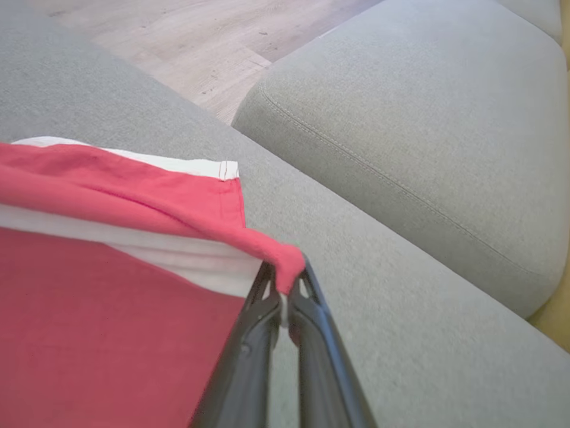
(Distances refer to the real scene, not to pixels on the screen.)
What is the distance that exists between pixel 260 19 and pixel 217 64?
0.437m

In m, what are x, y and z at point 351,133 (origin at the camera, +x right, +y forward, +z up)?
(0.097, 0.443, 0.117)

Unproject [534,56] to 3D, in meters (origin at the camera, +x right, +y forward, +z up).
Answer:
(0.704, 0.843, 0.446)

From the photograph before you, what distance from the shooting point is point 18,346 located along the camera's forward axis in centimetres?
15.8

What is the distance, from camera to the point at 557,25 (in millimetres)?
1196

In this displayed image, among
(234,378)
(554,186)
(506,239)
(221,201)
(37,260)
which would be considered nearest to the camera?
(234,378)

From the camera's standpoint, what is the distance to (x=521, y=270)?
40.3 centimetres

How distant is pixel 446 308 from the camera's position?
0.272m

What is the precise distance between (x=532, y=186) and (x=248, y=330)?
1.856ft

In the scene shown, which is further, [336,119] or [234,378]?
[336,119]

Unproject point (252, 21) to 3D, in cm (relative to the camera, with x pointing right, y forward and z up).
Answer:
(-13.8, 130.1, 81.4)

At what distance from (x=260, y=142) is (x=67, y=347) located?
37.8 cm

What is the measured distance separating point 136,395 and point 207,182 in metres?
0.175

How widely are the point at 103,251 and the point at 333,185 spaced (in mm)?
327

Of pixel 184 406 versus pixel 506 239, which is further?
pixel 506 239

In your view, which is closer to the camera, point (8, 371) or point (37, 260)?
point (8, 371)

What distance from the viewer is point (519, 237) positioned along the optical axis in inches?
16.02

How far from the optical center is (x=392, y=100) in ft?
1.590

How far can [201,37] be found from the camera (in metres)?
1.138

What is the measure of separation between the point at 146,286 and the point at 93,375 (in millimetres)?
60

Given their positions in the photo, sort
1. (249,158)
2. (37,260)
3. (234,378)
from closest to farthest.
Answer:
(234,378) < (37,260) < (249,158)

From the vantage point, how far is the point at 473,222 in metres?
0.408

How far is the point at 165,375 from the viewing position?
169 mm
